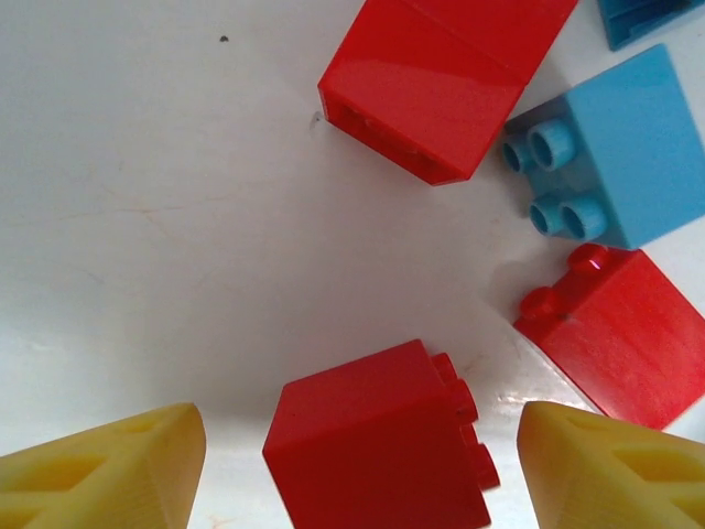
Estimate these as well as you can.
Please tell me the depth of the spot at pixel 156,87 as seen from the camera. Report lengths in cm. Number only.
10.3
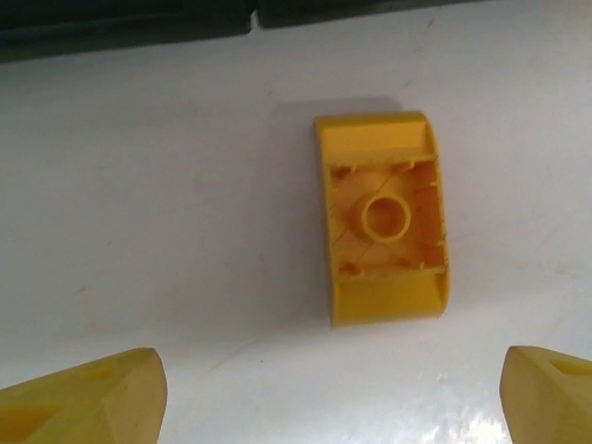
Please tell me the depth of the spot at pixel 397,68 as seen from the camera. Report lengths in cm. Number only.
14.4
